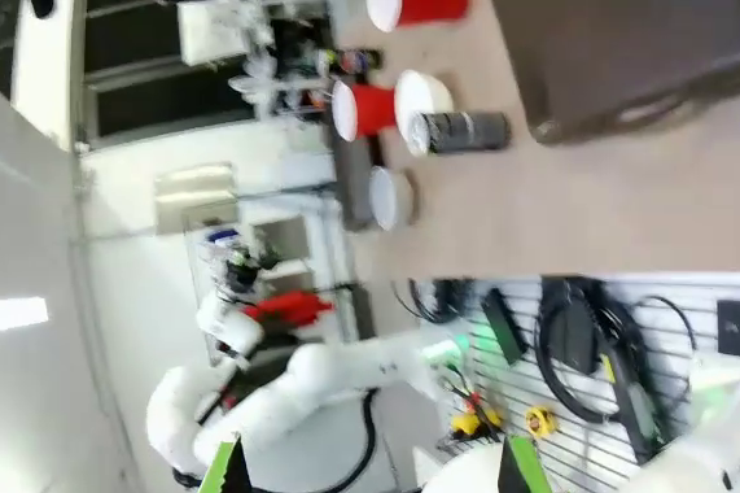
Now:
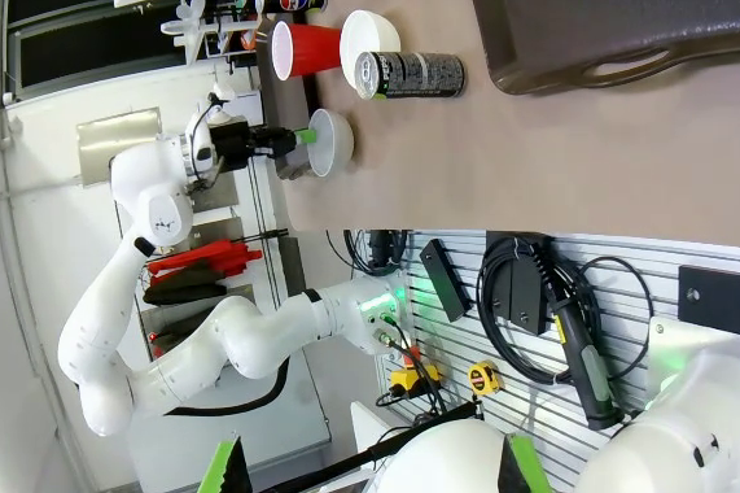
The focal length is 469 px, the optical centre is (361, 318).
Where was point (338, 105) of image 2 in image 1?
[398, 162]
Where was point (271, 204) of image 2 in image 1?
[343, 259]
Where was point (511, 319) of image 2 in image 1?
[565, 362]
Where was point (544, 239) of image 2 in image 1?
[593, 282]
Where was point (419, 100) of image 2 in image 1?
[468, 155]
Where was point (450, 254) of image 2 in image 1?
[508, 301]
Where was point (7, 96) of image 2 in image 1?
[79, 145]
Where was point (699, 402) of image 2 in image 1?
[732, 430]
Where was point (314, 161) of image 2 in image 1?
[378, 215]
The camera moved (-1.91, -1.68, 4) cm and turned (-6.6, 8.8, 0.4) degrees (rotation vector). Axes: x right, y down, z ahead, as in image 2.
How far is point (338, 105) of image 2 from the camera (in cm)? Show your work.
In image 1: (398, 162)
Lens distortion: too large to triangulate
Estimated depth ≈ 76.0 cm
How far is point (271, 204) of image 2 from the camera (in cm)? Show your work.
In image 1: (343, 259)
Lens distortion: small
With the camera's turn undone = (343, 259) rotated by (6.6, -8.8, -0.4) degrees = (268, 202)
Shift in x = 268 - 271 = -3 px, too small to triangulate
Estimated depth ≈ 445.0 cm
